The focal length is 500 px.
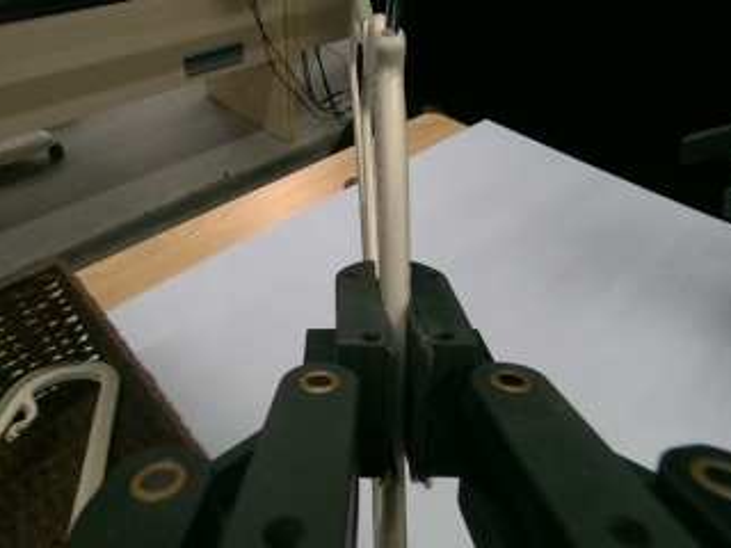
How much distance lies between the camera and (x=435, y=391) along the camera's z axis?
7.9cm

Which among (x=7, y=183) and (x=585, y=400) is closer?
(x=585, y=400)

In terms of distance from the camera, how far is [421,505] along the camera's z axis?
1.119 feet

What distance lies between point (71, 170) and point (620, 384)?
71.22 inches

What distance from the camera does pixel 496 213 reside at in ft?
1.95

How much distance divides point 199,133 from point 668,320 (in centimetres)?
178.7

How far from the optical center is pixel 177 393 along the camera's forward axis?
1.285 ft

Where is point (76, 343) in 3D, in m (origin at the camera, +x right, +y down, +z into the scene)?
(-0.222, 0.053, 0.366)

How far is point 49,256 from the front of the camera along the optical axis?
134.8cm

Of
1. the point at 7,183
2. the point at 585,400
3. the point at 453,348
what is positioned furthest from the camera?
the point at 7,183

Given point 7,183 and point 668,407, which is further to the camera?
point 7,183

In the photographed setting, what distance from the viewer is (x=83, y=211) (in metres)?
1.50

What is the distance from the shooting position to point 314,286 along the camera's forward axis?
489 millimetres

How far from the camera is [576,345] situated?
1.488ft

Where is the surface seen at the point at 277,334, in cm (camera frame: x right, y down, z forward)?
(-7.9, 5.4, 44.2)

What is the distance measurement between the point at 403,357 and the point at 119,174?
1.82 m

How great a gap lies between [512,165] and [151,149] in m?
1.52

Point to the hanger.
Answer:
(394, 172)
